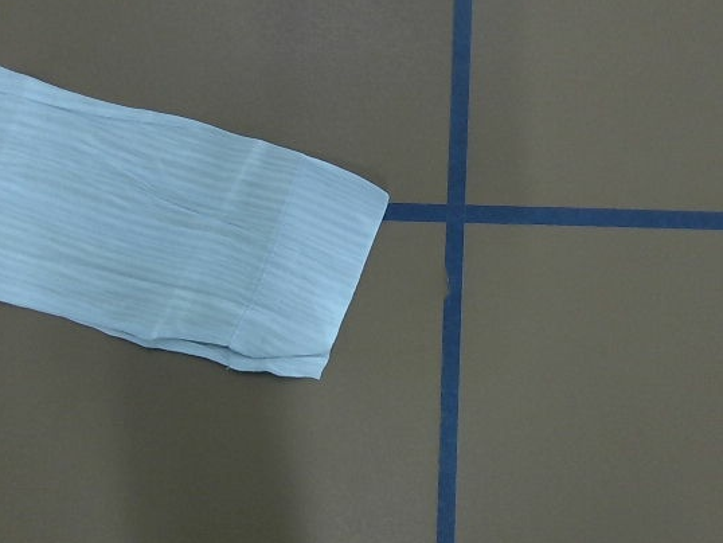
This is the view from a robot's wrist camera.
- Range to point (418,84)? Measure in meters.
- around 0.334 meters
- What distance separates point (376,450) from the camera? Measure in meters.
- around 0.338 meters
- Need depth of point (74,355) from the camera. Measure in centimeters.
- around 33.4 centimeters
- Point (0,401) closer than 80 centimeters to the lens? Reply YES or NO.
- YES
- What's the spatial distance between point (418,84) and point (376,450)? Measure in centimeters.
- around 20.0 centimeters
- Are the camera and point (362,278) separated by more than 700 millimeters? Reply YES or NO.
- NO
